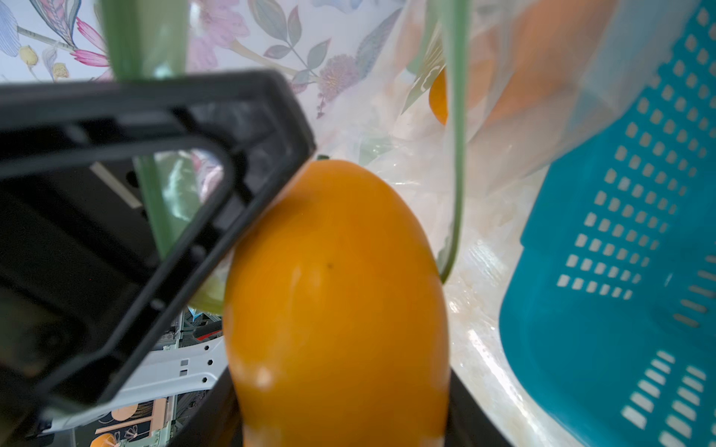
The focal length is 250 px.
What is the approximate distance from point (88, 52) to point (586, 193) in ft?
1.888

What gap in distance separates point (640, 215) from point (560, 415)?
11.1cm

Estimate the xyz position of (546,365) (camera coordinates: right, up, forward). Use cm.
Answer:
(9.3, -6.7, 11.8)

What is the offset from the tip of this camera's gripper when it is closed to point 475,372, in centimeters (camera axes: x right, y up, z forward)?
(12.0, -9.1, 14.4)

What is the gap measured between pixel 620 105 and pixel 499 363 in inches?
7.98

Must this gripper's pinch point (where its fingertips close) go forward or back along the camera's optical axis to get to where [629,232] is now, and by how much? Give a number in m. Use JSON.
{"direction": "forward", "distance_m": 0.045}

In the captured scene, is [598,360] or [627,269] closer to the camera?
[598,360]

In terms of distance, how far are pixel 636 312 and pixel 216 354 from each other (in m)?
0.406

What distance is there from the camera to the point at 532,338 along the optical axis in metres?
0.124

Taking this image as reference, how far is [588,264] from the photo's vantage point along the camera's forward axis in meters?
0.135

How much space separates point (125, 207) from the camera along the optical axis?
0.228ft

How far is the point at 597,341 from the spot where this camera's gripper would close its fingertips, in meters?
0.138

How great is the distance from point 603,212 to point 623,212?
1.6 centimetres

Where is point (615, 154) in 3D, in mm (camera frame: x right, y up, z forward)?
(128, 27, 120)

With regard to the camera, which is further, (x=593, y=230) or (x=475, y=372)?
(x=475, y=372)

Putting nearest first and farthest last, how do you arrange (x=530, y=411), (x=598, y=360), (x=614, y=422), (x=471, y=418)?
(x=471, y=418)
(x=614, y=422)
(x=598, y=360)
(x=530, y=411)

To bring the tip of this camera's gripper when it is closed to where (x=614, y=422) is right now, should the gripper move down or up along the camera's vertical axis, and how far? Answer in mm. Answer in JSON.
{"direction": "down", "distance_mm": 28}

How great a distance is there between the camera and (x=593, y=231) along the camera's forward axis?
129mm

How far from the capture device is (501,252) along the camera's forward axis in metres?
0.234

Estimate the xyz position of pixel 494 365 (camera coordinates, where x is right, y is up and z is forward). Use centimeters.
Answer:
(13.2, -12.8, 22.7)

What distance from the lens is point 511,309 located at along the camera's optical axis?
132 millimetres

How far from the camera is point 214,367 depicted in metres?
0.317

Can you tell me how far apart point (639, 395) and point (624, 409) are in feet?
0.057

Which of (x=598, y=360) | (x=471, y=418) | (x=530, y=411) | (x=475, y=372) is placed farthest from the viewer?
(x=475, y=372)

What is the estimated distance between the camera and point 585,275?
136 millimetres

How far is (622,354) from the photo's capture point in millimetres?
132

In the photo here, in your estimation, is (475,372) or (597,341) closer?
(597,341)
